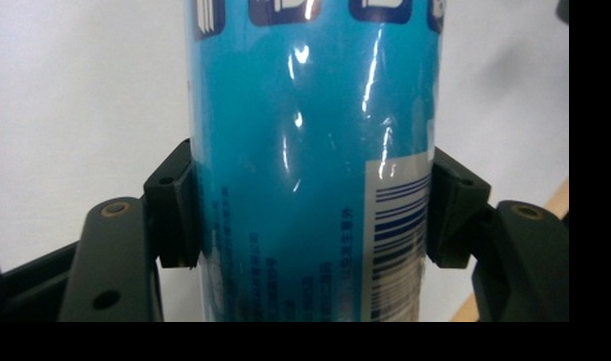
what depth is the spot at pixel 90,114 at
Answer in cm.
Looks like 13.4 centimetres.
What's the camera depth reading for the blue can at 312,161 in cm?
6.1 centimetres from the camera.
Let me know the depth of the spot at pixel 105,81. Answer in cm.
Close to 13.4 centimetres.
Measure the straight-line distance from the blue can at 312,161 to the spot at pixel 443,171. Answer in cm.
Approximately 4.4 centimetres.
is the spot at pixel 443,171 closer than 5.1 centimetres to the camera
No
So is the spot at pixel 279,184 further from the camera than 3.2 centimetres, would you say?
Yes
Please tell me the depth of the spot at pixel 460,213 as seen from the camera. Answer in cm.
Close to 7.7 centimetres.
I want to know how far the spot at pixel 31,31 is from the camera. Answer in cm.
About 13.0 centimetres.
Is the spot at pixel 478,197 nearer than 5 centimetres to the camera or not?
No
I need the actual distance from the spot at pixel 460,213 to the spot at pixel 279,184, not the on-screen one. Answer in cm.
About 5.1 centimetres apart.
